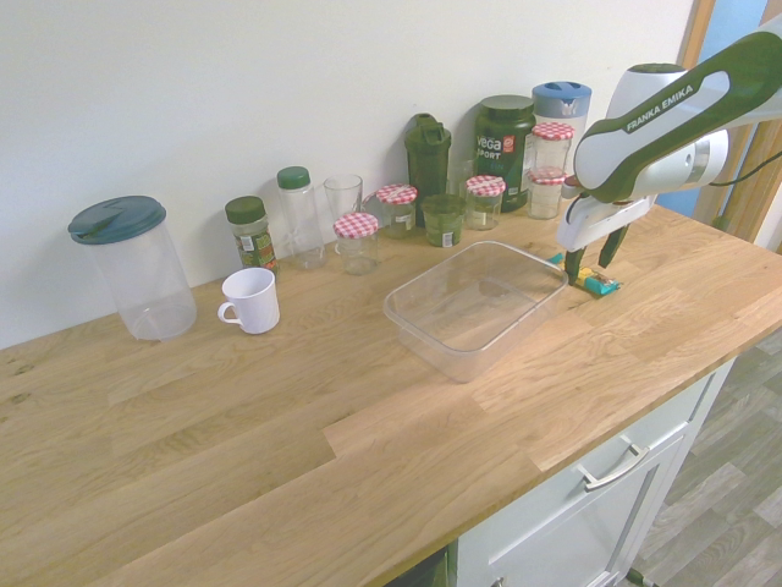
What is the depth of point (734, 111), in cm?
42.2
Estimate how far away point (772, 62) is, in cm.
39.0
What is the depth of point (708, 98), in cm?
43.7
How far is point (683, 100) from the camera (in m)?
0.46
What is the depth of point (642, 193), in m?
0.58
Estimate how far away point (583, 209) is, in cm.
69.7
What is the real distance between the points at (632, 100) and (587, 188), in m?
0.14
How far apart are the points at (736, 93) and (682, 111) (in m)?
0.05
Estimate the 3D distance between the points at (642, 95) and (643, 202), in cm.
21.4
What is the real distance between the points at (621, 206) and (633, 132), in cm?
22.4
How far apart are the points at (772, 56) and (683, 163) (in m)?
0.18
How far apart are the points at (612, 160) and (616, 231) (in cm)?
29.8
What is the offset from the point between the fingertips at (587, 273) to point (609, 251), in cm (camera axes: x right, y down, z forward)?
3.5, -3.8, -0.8
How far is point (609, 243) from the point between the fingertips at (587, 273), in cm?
6.2
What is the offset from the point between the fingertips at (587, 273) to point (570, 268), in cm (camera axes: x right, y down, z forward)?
-4.6, -0.6, -4.2
